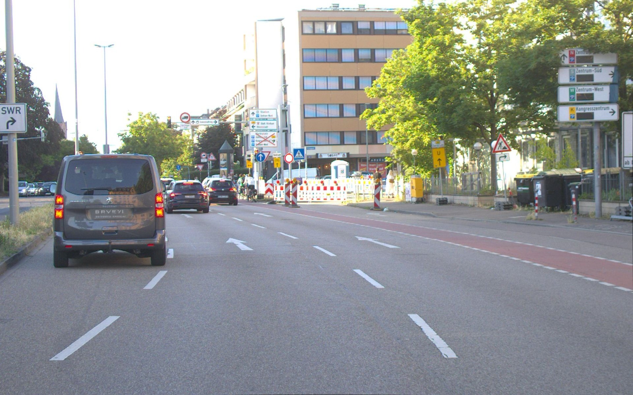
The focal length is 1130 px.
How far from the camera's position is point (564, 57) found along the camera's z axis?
1330 inches

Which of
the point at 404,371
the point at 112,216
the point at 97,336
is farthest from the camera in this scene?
the point at 112,216

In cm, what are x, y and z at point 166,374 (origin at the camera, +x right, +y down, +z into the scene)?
(-113, 138, 868)

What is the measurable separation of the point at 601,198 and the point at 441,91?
534 inches

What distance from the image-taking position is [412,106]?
55.9 meters

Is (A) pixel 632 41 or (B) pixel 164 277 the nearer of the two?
(B) pixel 164 277

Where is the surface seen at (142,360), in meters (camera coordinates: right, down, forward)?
(-1.42, 1.38, 9.38)

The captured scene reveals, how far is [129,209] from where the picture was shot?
1795 centimetres

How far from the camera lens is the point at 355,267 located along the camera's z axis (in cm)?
1847

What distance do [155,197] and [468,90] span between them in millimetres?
30820

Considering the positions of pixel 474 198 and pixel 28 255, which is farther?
pixel 474 198

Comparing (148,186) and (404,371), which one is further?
(148,186)

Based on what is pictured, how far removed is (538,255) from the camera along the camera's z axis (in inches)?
821

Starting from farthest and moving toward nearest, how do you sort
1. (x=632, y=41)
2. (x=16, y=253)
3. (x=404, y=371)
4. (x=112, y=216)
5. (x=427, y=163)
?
1. (x=427, y=163)
2. (x=632, y=41)
3. (x=16, y=253)
4. (x=112, y=216)
5. (x=404, y=371)

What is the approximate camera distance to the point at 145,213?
18024 millimetres

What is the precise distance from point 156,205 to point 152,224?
1.01ft

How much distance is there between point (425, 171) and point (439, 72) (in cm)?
1503

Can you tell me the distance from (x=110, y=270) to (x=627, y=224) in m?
17.0

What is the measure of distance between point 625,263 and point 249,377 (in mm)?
11975

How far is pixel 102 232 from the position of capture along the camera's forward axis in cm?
1788

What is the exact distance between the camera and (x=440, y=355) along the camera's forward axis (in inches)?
375

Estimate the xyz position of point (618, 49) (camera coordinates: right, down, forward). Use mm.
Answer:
(9181, -4326, 34059)

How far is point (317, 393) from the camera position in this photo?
25.8ft
